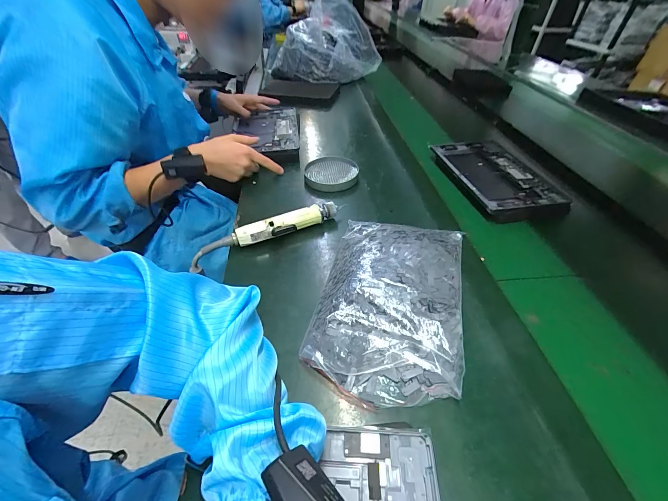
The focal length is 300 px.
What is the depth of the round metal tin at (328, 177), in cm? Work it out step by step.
Edge pixels: (304, 174), (358, 174)
Physical size ≈ 11.7 cm
Size in pixels = 358 - 304 = 54 px
Depth = focal length · physical size / size in pixels = 300 · 11.7 / 54 = 65.0 cm
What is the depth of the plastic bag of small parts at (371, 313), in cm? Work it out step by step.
Edge pixels: (381, 223), (381, 407)
Physical size ≈ 24.4 cm
Size in pixels = 407 - 223 = 184 px
Depth = focal length · physical size / size in pixels = 300 · 24.4 / 184 = 39.8 cm
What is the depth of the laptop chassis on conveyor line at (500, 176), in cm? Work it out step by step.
Edge pixels: (430, 147), (570, 209)
Physical size ≈ 32.4 cm
Size in pixels = √((570 - 430)² + (209 - 147)²) = 153 px
Depth = focal length · physical size / size in pixels = 300 · 32.4 / 153 = 63.5 cm
